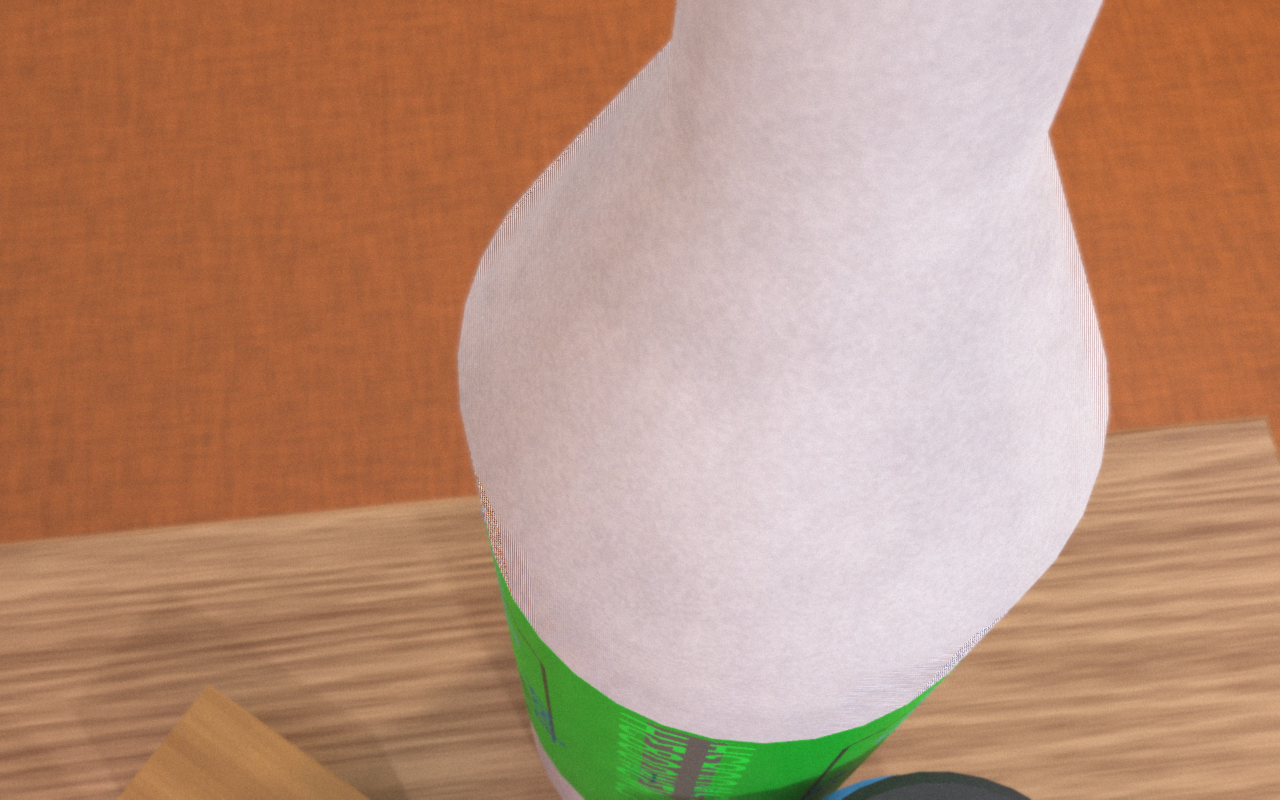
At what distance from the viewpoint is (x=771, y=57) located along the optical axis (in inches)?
3.91

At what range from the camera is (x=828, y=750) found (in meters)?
0.202

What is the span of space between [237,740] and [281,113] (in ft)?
3.994

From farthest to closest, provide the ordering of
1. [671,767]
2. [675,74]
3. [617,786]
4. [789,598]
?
[617,786], [671,767], [789,598], [675,74]

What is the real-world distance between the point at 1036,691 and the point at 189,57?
1.315m

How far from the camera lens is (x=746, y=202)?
0.115 metres

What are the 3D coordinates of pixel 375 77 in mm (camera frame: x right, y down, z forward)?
(-265, -323, 1464)

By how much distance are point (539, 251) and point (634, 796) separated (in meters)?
0.134

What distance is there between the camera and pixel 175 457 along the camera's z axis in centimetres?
129.8

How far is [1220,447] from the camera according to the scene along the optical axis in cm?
37.0

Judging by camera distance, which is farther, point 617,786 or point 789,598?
point 617,786

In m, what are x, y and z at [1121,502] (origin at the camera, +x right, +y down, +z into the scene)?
(0.120, 0.025, 0.363)

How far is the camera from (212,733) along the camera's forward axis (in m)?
0.312

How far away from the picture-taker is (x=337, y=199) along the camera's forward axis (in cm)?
140.7

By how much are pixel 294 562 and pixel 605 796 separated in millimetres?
117

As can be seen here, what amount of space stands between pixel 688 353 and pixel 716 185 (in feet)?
0.060

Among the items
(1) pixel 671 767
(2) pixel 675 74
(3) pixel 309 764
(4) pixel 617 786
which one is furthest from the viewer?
(3) pixel 309 764

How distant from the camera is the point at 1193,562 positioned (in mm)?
358

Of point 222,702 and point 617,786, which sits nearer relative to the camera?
point 617,786

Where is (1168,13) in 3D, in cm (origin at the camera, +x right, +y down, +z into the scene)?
(54.9, -40.1, 152.0)

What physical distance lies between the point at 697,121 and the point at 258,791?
235 millimetres

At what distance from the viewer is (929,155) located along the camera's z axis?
0.104 meters

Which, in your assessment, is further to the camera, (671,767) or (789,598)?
(671,767)
